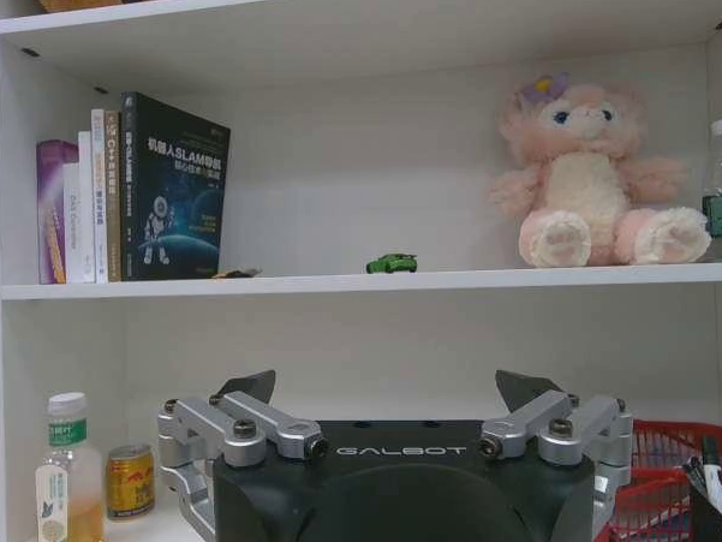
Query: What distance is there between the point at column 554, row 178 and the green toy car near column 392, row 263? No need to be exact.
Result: 0.24 m.
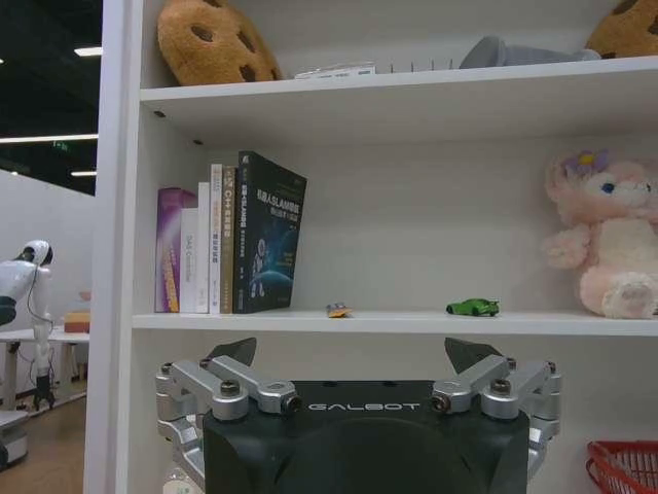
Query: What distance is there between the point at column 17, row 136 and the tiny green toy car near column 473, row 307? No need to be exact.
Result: 7.36 m.
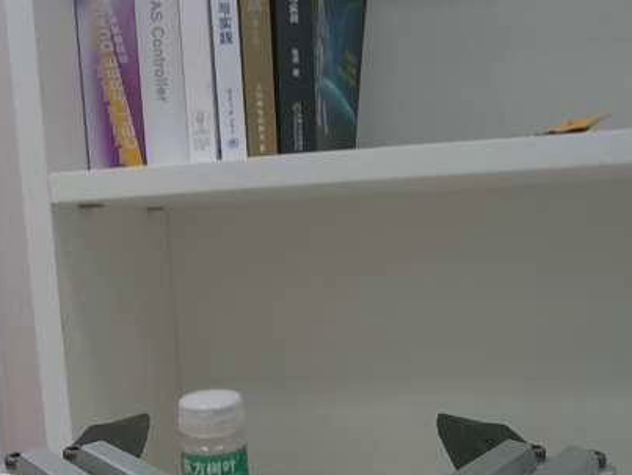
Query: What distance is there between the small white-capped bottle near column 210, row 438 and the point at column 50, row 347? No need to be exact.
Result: 0.12 m.
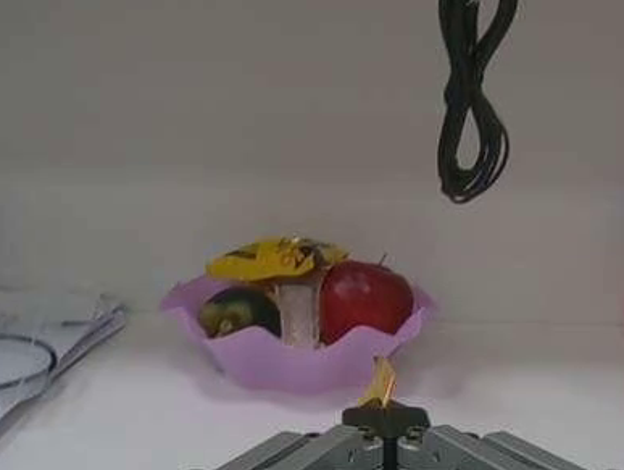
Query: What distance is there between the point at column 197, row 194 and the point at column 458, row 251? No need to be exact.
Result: 0.26 m.
